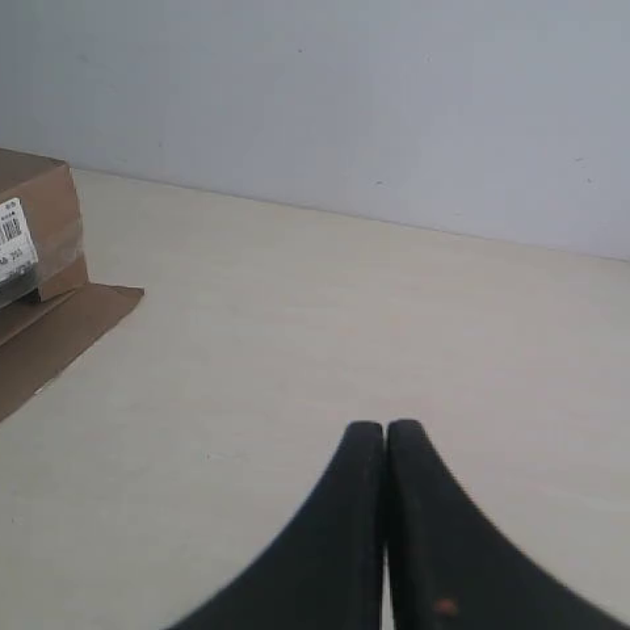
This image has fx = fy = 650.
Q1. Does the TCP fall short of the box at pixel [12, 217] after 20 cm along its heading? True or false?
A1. true

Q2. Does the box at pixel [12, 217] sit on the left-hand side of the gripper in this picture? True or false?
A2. true

